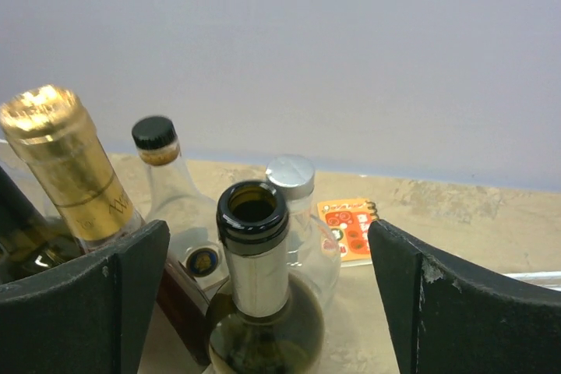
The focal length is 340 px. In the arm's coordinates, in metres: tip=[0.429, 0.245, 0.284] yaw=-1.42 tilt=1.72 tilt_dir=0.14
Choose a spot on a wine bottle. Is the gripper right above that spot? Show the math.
Wine bottle: pixel (252, 273)
Where the gripper would land: (268, 227)
Offset right in the image ≈ -0.008 m
Offset up in the image ≈ -0.017 m
Image right, in the arm's axes = (cos(yaw), sin(yaw)) = (cos(-1.42), sin(-1.42)) = (0.150, -0.989)
Image up, in the arm's axes = (-sin(yaw), cos(yaw)) = (0.989, 0.150)
Move = offset right × image right + offset up × image up = -0.008 × (0.150, -0.989) + (-0.017) × (0.989, 0.150) = (-0.018, 0.005) m
New position = tip + move = (0.429, 0.245) + (-0.018, 0.005) = (0.411, 0.250) m
Distance to move = √((-0.018)² + 0.005²) = 0.019 m
Lined up (within 0.02 m)? 0.019 < 0.02, so yes
